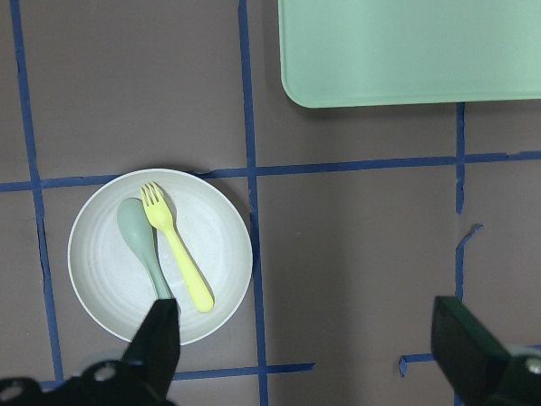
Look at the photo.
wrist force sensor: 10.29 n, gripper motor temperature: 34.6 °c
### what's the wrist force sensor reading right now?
10.29 n

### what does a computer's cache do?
it keeps often-used data close at hand so the computer can get to it faster.

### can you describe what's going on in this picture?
a gripper is looking down at a grey-brown surface marked with lines of blue tape. a round white plate on the left holds a yellow fork and a grey-green spoon. part of a pale green tray shows at the top right.

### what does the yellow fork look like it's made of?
plastic, by the look of it

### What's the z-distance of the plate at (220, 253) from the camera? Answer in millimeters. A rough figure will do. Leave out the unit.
486

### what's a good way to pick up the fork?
close the gripper across the middle of its handle and lift it straight up so the spoon beside it isn't disturbed.

